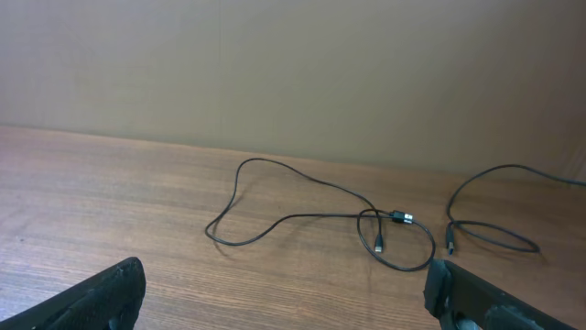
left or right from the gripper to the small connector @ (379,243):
Right
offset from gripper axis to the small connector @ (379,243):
Right: 118 mm, down: 190 mm
